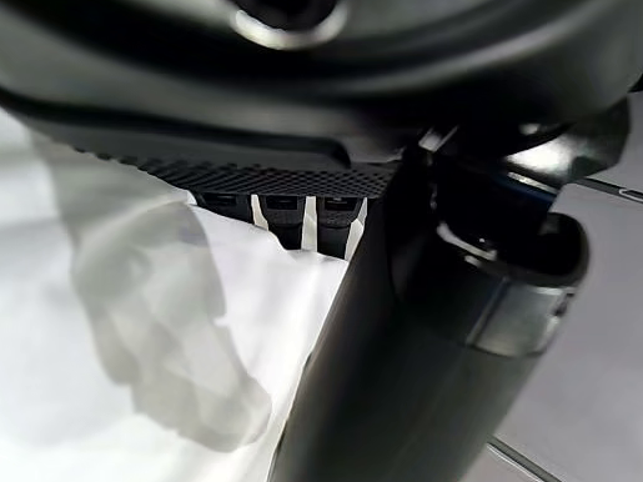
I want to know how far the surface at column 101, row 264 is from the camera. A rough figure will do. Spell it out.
five inches
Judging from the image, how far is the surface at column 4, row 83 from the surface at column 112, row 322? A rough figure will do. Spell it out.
four inches
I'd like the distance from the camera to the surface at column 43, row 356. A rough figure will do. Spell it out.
four inches
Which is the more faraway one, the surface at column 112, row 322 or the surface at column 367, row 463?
the surface at column 112, row 322
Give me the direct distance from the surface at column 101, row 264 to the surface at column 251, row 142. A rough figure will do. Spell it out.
four inches
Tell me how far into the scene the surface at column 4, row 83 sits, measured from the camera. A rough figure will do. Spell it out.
two inches
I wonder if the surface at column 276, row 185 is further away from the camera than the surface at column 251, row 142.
yes
